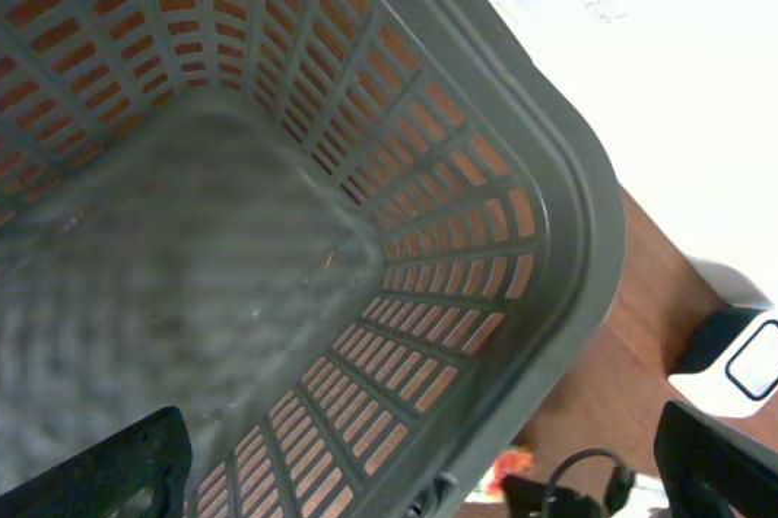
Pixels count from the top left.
Query: Am I, at my fingertips, closer than 50 cm to the grey basket @ (289,209)?
Result: Yes
